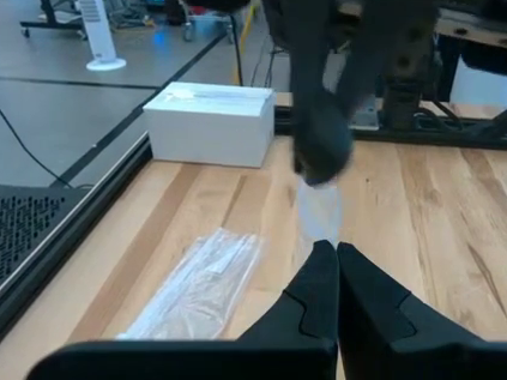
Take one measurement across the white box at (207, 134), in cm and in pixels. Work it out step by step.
Real size ≈ 11.5 cm
Opposite edges: (205, 162), (211, 85)
Apparent size = √((211 − 205)² + (162 − 85)²) = 77 px
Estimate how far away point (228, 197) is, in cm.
48.9
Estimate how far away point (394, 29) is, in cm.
15.7
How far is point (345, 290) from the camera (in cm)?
8.3
